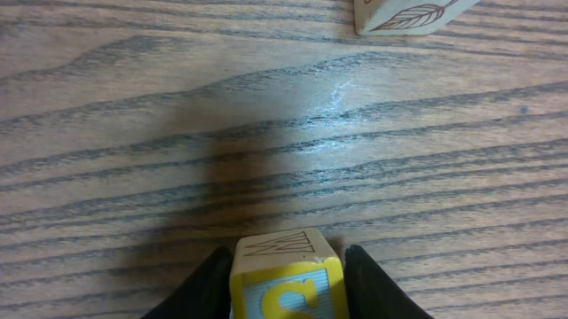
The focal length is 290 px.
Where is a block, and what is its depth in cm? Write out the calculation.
Location: (287, 271)
Opposite edges: (231, 273), (342, 273)
Apparent span = 342 - 231 = 111 px
Physical span ≈ 2.9 cm
Distance = focal length · physical span / apparent span = 290 · 2.9 / 111 = 7.6 cm
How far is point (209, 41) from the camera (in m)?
0.100
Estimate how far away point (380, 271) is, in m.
0.075
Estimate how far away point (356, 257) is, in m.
0.084
